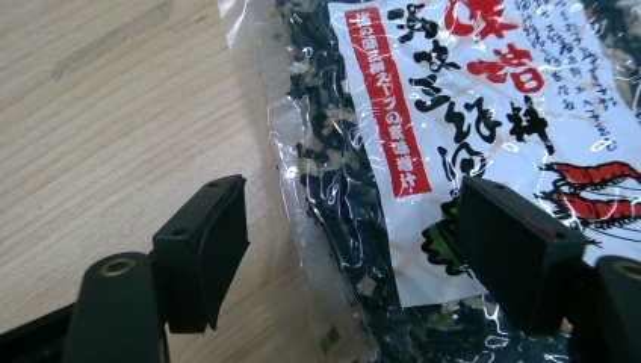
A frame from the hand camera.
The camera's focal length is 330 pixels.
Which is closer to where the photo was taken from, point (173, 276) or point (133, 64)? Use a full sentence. In the depth comparison of point (173, 276) and point (133, 64), the closer one is point (173, 276).
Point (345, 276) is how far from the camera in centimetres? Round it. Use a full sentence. From the look of it, point (345, 276) is 9 centimeters from the camera.
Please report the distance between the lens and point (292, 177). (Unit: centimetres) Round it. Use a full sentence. The estimated depth of point (292, 177) from the camera is 12 centimeters.
